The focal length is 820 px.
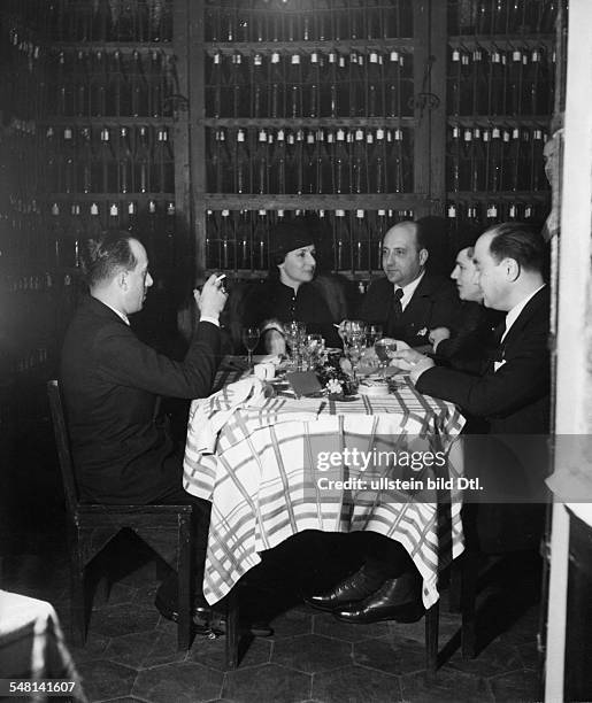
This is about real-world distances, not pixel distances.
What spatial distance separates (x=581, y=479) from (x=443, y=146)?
3.87 meters

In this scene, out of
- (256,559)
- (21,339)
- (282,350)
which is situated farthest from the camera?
(21,339)

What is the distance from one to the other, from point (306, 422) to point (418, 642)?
0.96 meters

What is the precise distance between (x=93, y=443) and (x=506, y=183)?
3487 mm

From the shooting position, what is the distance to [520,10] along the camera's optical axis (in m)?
5.17

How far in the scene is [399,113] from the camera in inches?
204

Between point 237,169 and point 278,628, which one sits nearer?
point 278,628

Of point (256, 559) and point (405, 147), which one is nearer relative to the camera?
point (256, 559)

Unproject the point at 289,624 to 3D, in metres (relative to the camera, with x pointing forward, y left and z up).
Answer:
(3.03, 0.03, -1.01)

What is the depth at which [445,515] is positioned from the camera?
8.71 feet

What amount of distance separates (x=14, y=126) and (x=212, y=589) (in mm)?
3078

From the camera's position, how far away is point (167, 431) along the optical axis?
3156 millimetres

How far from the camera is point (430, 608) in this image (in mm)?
2609

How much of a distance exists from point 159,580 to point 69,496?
2.62 ft

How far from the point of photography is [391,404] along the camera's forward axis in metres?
2.69

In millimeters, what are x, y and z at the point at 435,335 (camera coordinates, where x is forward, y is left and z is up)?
(4047, -687, 77)

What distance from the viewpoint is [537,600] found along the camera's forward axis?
323 cm

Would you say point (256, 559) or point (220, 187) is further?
point (220, 187)

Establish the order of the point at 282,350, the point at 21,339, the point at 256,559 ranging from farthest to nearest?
the point at 21,339, the point at 282,350, the point at 256,559

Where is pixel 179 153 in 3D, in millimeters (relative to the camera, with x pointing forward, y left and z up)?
(5273, 747, 1276)

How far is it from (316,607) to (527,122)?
347cm

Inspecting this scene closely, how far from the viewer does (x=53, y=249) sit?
5.28m

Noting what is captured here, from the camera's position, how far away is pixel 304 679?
263 cm
